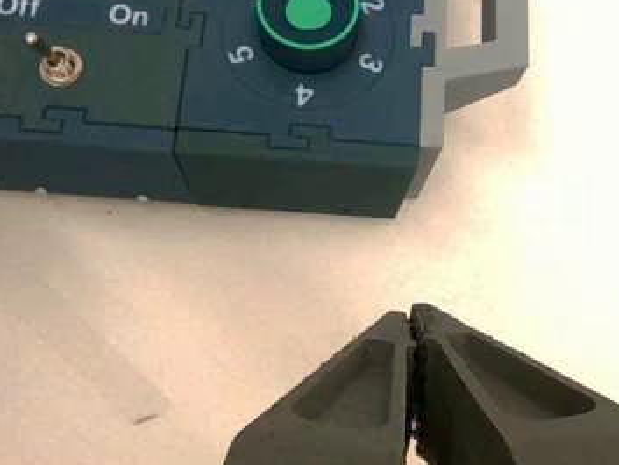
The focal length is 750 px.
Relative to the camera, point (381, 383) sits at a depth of 101mm.
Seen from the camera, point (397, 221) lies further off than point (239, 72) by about 68mm.
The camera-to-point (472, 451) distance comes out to 97mm.
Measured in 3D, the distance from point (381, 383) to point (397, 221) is 291mm.
